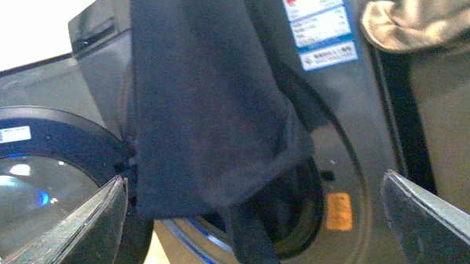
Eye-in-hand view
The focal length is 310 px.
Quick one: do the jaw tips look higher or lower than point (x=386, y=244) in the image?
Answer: In the image, the jaw tips appear higher than point (x=386, y=244).
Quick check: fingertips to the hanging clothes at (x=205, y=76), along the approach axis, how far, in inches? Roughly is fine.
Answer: To be level with the hanging clothes at (x=205, y=76), the gripper must still advance 8in.
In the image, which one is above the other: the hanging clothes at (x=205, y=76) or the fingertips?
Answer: The hanging clothes at (x=205, y=76) appears above the fingertips in the image.
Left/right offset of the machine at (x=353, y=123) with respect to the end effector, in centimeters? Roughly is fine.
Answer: The side-to-side move that centers the gripper on the machine at (x=353, y=123) is 14cm right.
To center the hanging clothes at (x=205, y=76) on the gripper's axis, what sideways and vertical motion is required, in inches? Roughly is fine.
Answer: The alignment correction needed for the hanging clothes at (x=205, y=76) in the tool frame is 1in left and 2in down.
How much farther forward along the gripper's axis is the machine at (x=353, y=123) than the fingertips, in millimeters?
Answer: The machine at (x=353, y=123) lies ahead of the gripper tips, along the gripper axis, by 221mm.
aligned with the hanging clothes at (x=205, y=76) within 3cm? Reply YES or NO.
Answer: NO.
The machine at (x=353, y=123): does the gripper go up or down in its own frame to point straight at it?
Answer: In the end effector's frame, pointing straight at the machine at (x=353, y=123) requires the gripper to move down.
